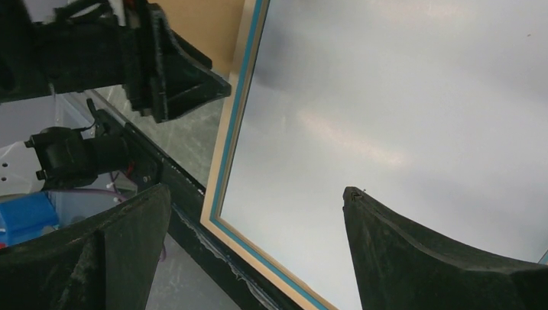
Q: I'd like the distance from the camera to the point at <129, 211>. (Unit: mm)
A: 107 mm.
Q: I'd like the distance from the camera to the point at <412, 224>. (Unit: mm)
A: 99 mm.
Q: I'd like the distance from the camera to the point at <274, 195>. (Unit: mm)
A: 396 mm.
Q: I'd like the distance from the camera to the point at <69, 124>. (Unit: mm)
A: 706 mm.
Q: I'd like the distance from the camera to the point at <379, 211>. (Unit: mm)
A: 109 mm.
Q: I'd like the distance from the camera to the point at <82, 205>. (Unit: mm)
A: 766 mm.
